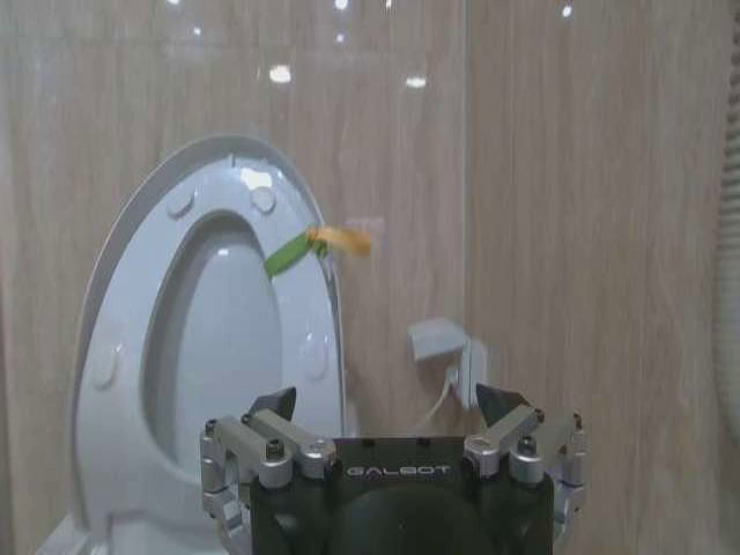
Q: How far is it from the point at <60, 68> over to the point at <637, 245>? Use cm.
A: 109 cm
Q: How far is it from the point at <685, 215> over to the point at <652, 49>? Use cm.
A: 13 cm
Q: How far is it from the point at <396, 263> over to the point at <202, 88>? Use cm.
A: 53 cm
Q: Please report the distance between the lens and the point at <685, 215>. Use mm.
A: 323 mm
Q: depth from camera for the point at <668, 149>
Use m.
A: 0.34 m
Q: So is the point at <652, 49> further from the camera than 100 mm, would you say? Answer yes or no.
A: yes
